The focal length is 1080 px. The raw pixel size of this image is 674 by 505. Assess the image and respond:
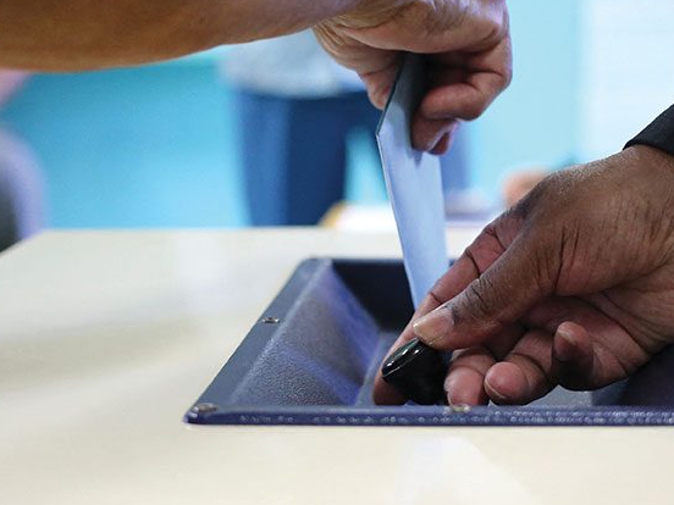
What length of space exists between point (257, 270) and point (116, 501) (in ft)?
1.37

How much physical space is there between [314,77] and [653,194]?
62.1 inches

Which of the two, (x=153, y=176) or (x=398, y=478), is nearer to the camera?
(x=398, y=478)

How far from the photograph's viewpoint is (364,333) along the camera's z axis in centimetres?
84

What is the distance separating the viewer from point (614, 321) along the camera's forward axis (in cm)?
66

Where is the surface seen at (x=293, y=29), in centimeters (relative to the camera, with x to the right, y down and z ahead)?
(-2, -12, 59)

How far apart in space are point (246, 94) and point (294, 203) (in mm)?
252

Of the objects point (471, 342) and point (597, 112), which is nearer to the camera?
point (471, 342)

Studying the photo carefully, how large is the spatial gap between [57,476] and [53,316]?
288 millimetres

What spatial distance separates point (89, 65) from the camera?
1.74 ft

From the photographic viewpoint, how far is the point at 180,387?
624mm

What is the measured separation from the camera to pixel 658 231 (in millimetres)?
617

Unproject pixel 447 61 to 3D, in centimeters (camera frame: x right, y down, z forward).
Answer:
(9, -15, 82)

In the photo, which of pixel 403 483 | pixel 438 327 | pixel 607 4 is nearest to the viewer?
pixel 403 483

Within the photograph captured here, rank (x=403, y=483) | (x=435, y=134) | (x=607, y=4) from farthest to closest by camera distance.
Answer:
(x=607, y=4), (x=435, y=134), (x=403, y=483)

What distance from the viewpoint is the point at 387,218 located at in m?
1.84

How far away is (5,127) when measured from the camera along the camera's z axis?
361 centimetres

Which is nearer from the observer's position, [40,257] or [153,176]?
[40,257]

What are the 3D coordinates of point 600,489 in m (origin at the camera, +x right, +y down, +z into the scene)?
(0.11, 0.10, 0.46)

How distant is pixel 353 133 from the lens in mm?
2263

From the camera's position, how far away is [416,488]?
0.47 metres

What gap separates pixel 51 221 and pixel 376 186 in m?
1.07

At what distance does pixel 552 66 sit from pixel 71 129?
1567 millimetres
